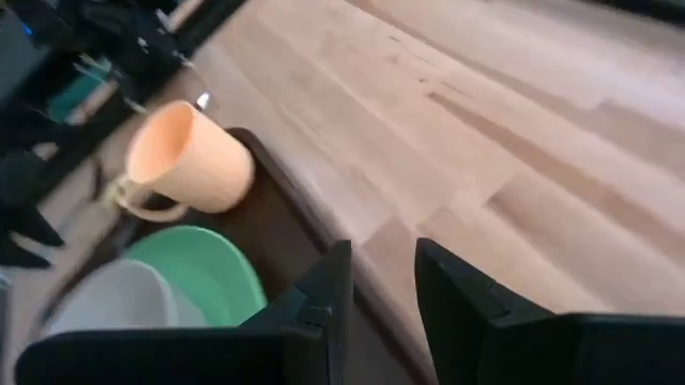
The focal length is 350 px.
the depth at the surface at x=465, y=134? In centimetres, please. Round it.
28 cm.
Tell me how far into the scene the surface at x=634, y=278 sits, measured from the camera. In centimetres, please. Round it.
20 cm or so.
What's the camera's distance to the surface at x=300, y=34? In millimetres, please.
That's 454 mm.
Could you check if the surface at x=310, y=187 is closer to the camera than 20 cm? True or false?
false
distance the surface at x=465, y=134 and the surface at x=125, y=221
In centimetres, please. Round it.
My estimate is 42 cm.
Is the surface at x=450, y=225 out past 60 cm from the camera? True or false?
false
